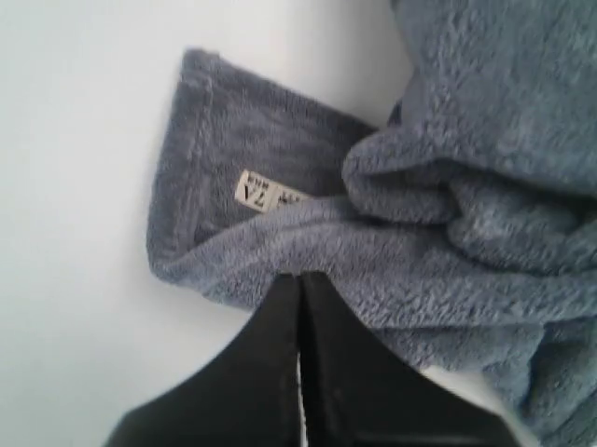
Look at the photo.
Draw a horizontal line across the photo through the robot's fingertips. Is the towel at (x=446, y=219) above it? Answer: yes
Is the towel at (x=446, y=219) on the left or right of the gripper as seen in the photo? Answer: right
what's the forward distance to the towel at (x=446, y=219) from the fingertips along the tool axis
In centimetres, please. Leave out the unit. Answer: 8.6
